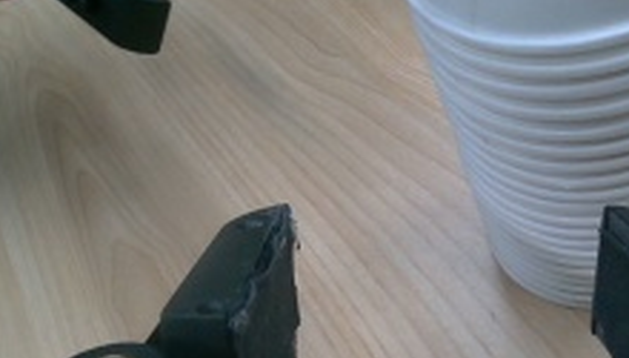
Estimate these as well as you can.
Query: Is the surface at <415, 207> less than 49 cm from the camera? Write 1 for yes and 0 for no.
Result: 1
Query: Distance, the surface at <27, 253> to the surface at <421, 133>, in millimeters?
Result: Roughly 189 mm.
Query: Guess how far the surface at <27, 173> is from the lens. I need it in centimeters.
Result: Its depth is about 34.0 cm.
